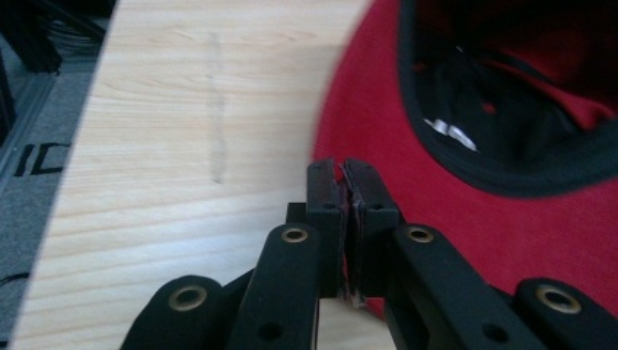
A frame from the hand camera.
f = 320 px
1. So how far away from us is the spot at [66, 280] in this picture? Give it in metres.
~0.137 m
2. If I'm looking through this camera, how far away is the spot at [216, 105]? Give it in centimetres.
~20.6 cm
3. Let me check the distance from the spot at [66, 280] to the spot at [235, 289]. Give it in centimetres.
~11.6 cm
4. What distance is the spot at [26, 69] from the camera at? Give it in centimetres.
~101.5 cm
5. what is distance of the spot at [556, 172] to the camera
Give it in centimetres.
~18.4 cm
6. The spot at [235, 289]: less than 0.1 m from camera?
yes
